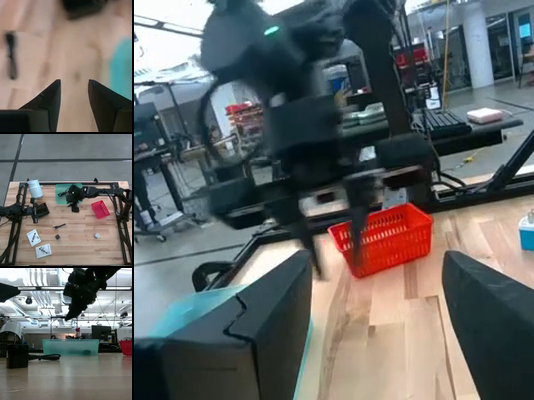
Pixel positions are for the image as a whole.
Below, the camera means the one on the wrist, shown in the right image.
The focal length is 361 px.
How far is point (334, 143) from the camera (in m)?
0.276
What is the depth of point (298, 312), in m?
0.085
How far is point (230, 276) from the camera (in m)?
0.670
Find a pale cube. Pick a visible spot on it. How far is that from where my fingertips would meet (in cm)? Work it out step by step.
Where the fingertips would meet: pixel (379, 267), depth: about 11.0 cm
Pale cube: pixel (533, 231), depth: about 50.7 cm
Ahead = object depth - fingertip depth = 50.7 - 11.0 = 39.7 cm
Right of the fingertips: about 25.6 cm
Down from the fingertips: about 2.0 cm
Total distance = sqrt(ahead^2 + right^2 + down^2) = sqrt(39.7^2 + 25.6^2 + 2.0^2) = 47.3 cm
